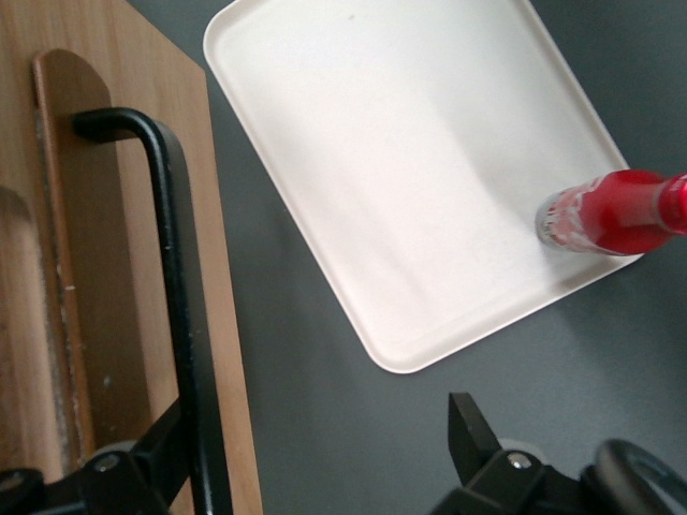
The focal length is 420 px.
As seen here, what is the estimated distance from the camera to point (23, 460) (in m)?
0.114

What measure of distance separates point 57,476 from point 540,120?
392mm

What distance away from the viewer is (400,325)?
1.259ft

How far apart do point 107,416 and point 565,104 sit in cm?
39.1

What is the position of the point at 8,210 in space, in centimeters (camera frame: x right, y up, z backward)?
(-9.6, 1.3, -11.5)

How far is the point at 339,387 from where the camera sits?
397mm

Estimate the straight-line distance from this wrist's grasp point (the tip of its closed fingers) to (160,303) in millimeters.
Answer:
78

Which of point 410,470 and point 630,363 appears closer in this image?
point 630,363

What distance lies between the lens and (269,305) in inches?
15.93

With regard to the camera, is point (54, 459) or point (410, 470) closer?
point (54, 459)

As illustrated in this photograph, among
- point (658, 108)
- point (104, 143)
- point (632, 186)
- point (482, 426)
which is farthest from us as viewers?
point (658, 108)

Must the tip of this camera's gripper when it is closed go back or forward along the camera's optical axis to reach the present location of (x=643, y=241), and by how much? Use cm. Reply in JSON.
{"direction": "forward", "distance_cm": 7.4}

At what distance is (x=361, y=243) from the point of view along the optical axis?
0.386 metres

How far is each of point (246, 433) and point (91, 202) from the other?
5.67 inches

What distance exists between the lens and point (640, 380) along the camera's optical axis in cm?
35.4

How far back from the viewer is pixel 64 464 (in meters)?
0.120

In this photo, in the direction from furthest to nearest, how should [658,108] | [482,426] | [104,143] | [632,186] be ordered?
[658,108] > [632,186] > [104,143] > [482,426]

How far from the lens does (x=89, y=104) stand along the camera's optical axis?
0.481ft

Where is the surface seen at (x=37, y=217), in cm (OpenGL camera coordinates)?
(-9.3, 1.2, -12.2)

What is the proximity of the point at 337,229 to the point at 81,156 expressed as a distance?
263 mm

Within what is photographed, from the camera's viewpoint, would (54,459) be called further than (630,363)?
No

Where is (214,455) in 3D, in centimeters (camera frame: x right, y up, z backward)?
(-4.1, -6.0, -12.5)

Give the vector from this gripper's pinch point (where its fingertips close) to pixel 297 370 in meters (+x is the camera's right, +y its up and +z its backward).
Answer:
(-0.040, -0.057, -0.248)

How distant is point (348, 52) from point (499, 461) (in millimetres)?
373

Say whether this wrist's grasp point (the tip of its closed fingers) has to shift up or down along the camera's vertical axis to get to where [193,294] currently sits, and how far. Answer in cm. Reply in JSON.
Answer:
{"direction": "up", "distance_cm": 4.2}

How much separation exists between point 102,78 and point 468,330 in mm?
326

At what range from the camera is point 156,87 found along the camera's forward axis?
0.659ft
